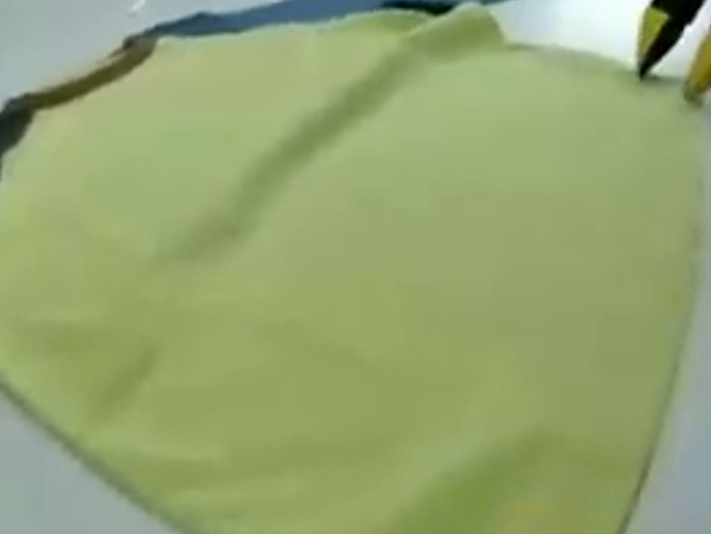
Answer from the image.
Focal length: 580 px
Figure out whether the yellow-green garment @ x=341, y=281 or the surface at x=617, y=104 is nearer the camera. The yellow-green garment @ x=341, y=281, I think.
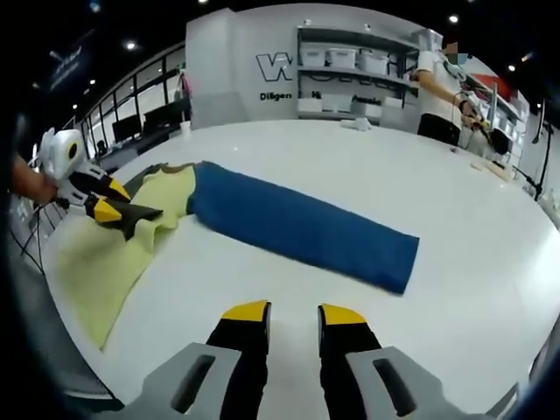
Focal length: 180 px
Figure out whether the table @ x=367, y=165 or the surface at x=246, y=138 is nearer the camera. The table @ x=367, y=165, I think.
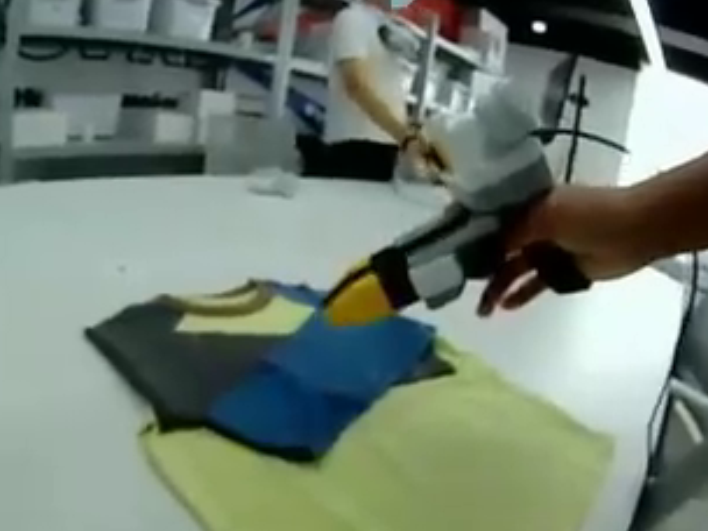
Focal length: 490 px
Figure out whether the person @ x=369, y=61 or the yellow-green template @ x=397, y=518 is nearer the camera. The yellow-green template, I think.
